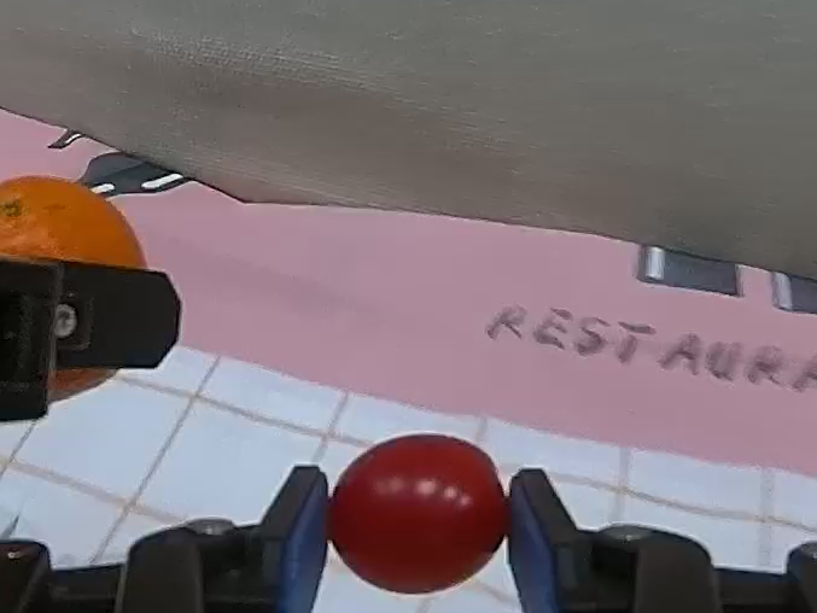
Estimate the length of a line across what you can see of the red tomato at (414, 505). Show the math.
Actual size: about 2.4 cm
Opposite edges: (395, 438), (438, 589)
Apparent size = sqrt((438 - 395)^2 + (589 - 438)^2) = 157 px
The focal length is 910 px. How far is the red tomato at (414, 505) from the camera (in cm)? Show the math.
Depth = focal length * actual size / apparent size = 910 * 2.4 / 157 = 13.9 cm
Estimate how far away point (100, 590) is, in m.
0.09
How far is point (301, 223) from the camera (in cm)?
36.8
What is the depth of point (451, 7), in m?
0.37
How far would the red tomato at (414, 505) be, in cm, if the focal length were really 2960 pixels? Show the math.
Depth = focal length * actual size / apparent size = 2960 * 2.4 / 157 = 45.2 cm
